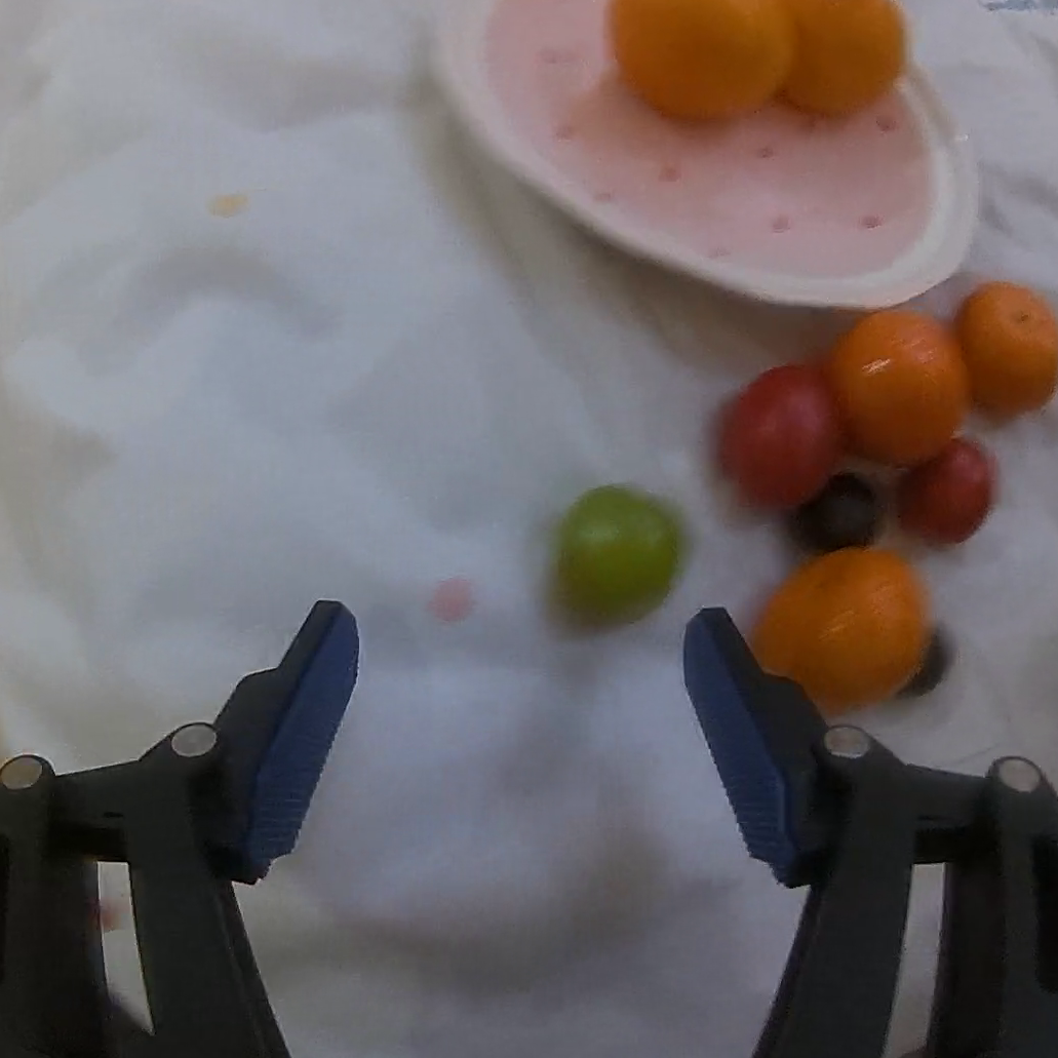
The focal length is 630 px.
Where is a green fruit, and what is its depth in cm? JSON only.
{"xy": [616, 554], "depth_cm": 13.5}
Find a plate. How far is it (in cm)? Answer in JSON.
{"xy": [485, 95], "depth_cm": 16.5}
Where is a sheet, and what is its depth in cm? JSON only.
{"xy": [208, 373], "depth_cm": 14.9}
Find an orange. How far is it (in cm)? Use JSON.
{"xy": [845, 624], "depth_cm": 12.4}
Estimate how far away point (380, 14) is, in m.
0.185
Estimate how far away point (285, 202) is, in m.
0.162
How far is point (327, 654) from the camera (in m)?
0.102
